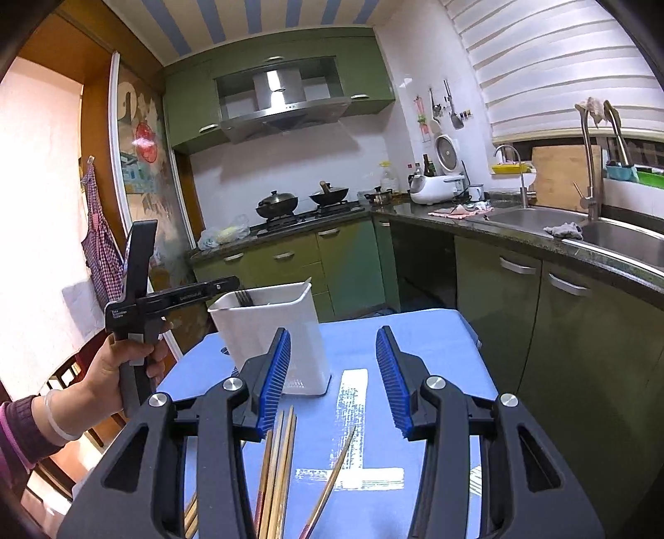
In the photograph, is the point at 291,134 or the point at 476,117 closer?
the point at 476,117

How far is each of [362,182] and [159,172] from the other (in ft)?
5.52

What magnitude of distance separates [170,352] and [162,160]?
4.213 feet

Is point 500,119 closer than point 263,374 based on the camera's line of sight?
No

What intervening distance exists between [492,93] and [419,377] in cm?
161.2

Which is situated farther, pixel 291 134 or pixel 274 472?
pixel 291 134

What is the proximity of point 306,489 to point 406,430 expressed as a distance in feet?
0.77

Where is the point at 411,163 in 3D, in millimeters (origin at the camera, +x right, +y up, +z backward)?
(649, 878, -1825)

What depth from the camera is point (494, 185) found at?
1149 mm

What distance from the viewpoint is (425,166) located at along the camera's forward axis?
62.61 inches

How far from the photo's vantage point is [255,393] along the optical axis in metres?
0.08

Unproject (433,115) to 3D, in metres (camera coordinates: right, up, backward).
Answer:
(0.729, 1.111, -1.430)

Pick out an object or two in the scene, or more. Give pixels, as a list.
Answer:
- white holder [270, 331]

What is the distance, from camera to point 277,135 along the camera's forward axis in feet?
6.39

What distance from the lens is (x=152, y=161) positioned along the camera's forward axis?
123.5 cm

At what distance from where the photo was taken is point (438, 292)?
3.590 feet

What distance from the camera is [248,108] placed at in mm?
1817

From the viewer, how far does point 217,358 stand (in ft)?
1.63
